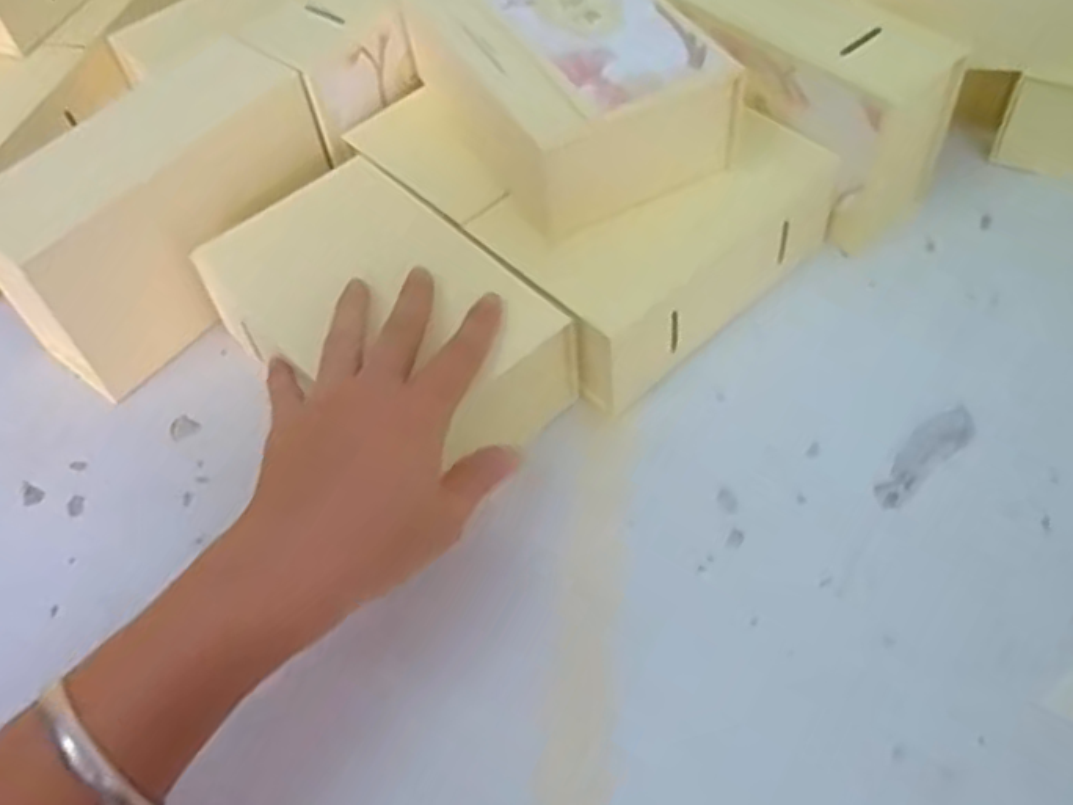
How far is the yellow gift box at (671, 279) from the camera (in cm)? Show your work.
Endpoints: (578, 345), (836, 158)
Real size: about 16.0 cm
Size in pixels = sqrt((836 - 578)^2 + (345 - 158)^2) = 319 px
Focal length: about 950 px
Depth = focal length * real size / size in pixels = 950 * 16.0 / 319 = 47.6 cm
